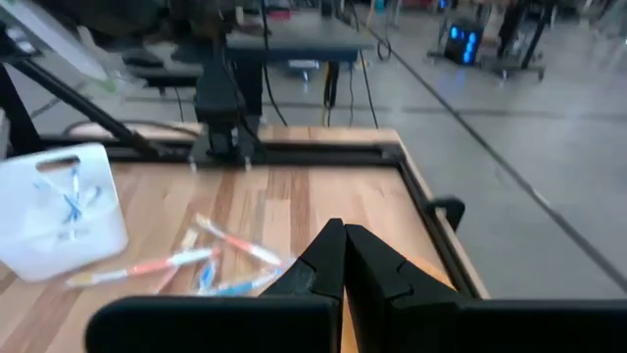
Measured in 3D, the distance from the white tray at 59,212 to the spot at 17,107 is 0.8 feet.
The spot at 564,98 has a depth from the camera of 12.1 feet.
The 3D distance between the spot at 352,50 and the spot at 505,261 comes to 4.5 feet.
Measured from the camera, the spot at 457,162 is 7.9 feet away.
